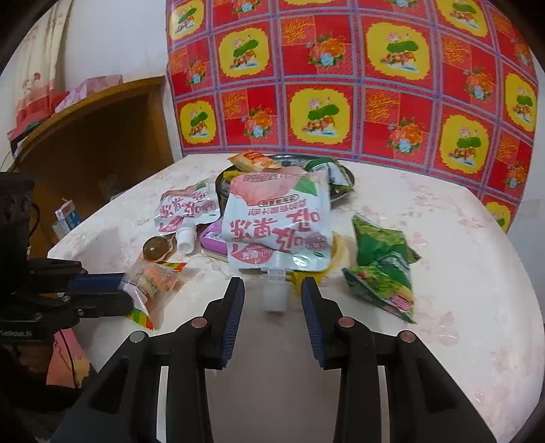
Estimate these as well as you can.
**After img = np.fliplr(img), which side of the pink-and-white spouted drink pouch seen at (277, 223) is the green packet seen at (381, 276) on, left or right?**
left

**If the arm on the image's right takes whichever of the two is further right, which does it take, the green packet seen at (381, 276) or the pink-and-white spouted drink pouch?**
the green packet

